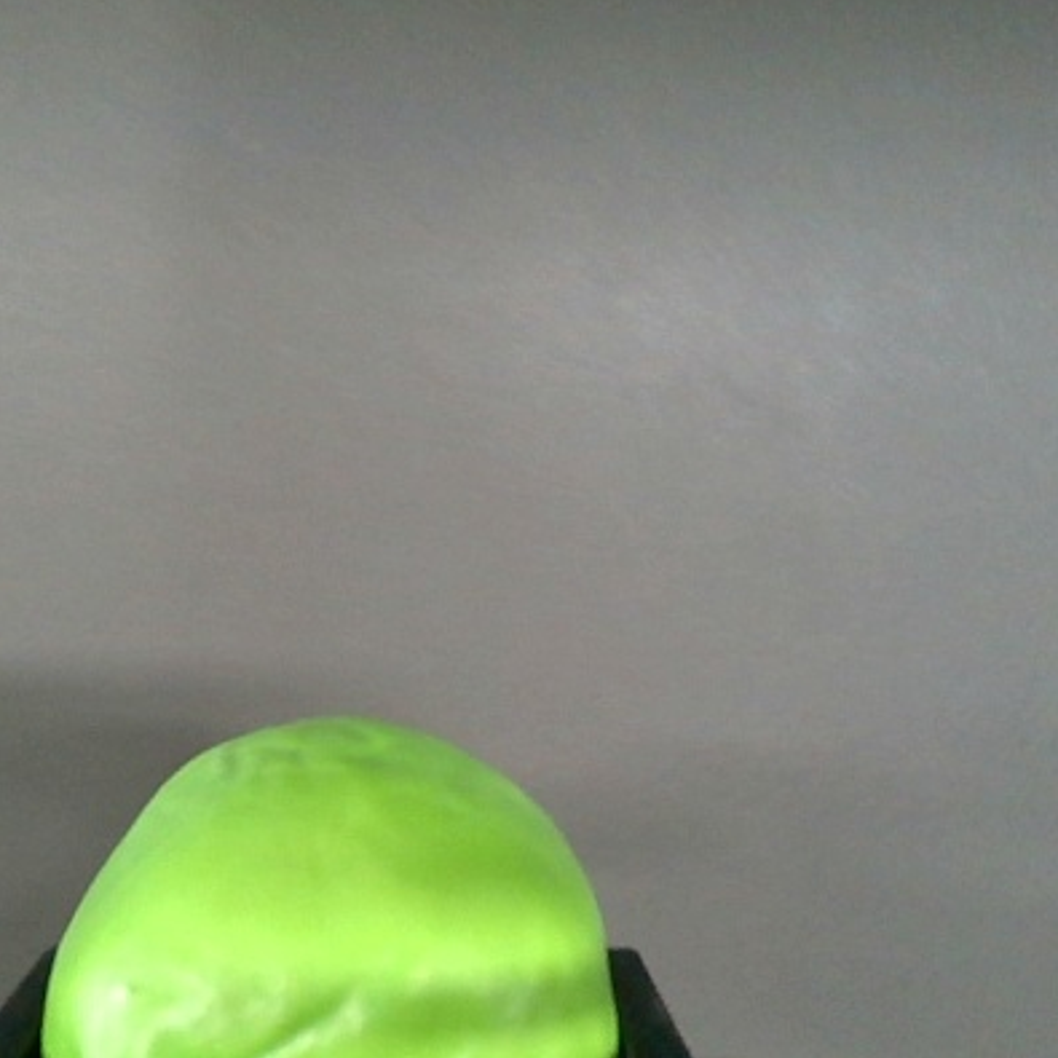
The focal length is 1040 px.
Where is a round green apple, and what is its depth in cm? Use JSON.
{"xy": [333, 1008], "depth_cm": 11.2}
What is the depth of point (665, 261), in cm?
26.5
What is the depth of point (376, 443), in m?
0.271
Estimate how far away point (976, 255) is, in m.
0.265
